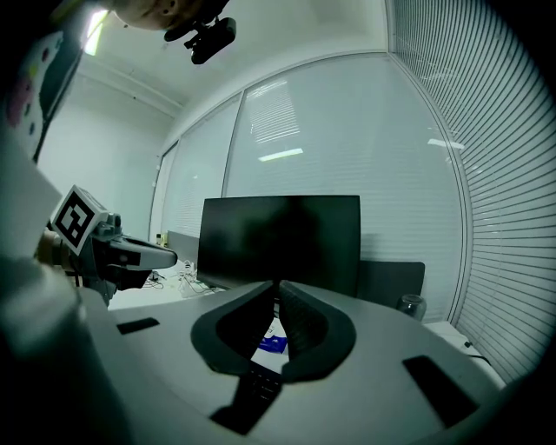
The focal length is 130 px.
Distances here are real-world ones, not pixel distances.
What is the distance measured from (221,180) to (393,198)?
101.6 cm

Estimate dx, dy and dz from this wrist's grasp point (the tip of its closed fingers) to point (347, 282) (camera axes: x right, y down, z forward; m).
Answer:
(0.214, 0.139, 0.241)

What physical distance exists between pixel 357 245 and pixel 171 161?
8.729 ft

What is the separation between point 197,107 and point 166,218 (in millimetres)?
1900

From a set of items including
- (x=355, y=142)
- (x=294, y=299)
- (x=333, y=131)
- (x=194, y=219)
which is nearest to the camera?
(x=294, y=299)

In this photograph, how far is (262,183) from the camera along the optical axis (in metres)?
0.72

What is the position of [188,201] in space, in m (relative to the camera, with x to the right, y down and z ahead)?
(-0.873, -0.165, 1.128)

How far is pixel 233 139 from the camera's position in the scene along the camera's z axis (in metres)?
0.92

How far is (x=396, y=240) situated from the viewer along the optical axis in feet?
1.31

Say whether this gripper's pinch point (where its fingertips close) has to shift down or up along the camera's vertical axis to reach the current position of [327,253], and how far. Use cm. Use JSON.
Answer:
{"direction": "down", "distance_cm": 5.4}

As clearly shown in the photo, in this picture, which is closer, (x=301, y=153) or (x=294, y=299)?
(x=294, y=299)

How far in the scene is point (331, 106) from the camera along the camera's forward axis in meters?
0.57

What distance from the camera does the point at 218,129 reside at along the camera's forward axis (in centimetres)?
108.4

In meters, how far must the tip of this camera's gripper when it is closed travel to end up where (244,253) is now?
0.37

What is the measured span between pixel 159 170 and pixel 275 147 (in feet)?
9.75

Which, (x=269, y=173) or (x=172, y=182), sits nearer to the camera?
(x=269, y=173)

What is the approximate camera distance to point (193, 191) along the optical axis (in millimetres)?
1103

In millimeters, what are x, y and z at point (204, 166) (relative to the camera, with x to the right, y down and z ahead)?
(-672, -474, 1068)

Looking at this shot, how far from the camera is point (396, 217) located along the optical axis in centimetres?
40.7

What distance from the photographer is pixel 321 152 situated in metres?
0.58

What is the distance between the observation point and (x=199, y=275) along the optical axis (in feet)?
1.64

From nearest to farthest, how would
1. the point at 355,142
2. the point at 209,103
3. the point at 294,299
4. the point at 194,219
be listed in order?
the point at 294,299, the point at 355,142, the point at 194,219, the point at 209,103

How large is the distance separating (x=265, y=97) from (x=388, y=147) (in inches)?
38.52

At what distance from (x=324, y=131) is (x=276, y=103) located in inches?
19.37

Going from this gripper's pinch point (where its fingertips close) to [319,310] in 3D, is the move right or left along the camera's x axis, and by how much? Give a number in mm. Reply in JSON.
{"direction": "right", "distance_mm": 30}

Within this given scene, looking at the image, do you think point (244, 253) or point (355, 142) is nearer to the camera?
point (244, 253)

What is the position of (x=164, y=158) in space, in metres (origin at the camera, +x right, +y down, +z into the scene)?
(-2.382, -1.251, 2.112)
